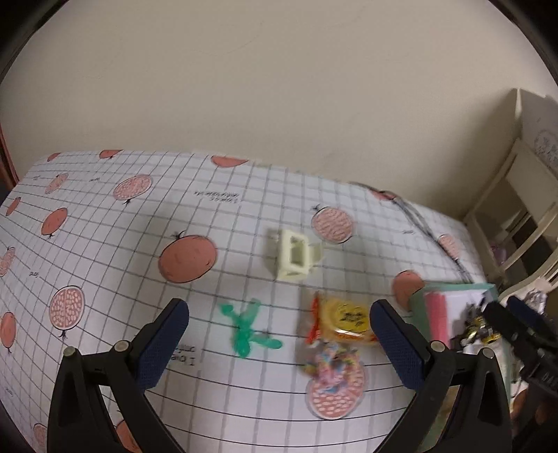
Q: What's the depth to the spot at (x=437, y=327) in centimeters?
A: 19.2 cm.
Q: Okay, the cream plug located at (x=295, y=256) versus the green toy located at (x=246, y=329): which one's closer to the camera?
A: The green toy.
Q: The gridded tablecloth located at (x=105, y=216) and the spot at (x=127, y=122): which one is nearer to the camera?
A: The gridded tablecloth located at (x=105, y=216).
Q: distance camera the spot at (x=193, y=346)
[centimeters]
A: 17.2 cm.
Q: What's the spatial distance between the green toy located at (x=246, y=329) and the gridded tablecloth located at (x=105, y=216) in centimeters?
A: 26.0 cm.
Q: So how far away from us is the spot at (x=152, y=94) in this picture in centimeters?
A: 30.9 cm.
